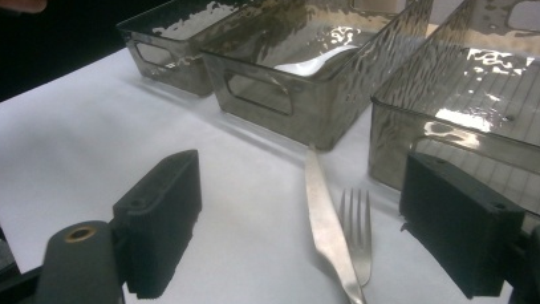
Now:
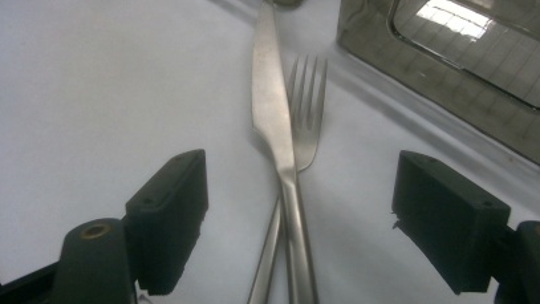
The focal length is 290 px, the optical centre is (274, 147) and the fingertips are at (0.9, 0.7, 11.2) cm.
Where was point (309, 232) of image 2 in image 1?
out of view
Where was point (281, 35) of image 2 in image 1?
[325, 172]
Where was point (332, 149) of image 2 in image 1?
[384, 265]
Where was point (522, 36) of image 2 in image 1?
[514, 167]
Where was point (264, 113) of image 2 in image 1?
[323, 237]
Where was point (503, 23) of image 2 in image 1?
[495, 159]
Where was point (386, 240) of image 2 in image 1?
out of view
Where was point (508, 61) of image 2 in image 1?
[512, 182]
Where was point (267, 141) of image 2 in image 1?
[329, 261]
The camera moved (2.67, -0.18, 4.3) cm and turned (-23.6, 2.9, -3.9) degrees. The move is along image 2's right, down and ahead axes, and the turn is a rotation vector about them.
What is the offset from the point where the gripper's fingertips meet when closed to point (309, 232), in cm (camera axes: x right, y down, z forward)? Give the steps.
In image 1: out of view, so can't triangulate
Depth by eye ≈ 14.6 cm
Right of the camera = (x - centre x) × depth / focal length = (309 - 274) × 14.6 / 290 = 1.8 cm
Down from the camera = (y - centre y) × depth / focal length = (232 - 147) × 14.6 / 290 = 4.3 cm
From the fingertips = (right, down, depth) - fingertips = (1.8, 4.3, 14.6) - (0.9, 0.7, 11.2) = (0.9, 3.6, 3.4) cm
Between the fingers? no
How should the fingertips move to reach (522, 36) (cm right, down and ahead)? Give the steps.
In image 1: (514, 167)
Lens distortion: small, but there's too little parallax to triangulate reliably
Depth by eye ≈ 12.9 cm
Right of the camera ≈ 11.2 cm
Down from the camera ≈ -5.0 cm
From the fingertips = (right, down, depth) - fingertips = (11.2, -5.0, 12.9) - (0.9, 0.7, 11.2) = (10.3, -5.7, 1.7) cm
Between the fingers? no
